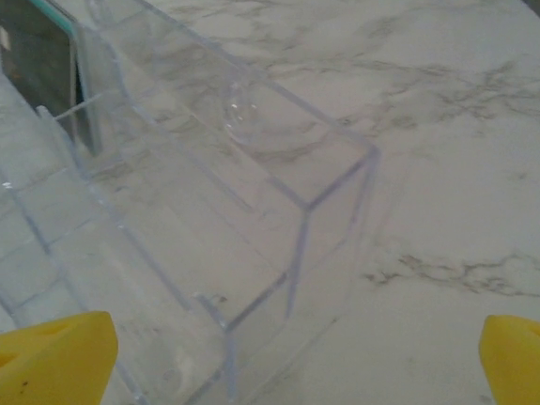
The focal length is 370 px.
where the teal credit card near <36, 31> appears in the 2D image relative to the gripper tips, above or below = above
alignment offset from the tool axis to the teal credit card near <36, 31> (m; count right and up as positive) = [-0.101, 0.068]
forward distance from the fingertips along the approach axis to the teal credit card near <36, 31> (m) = 0.081
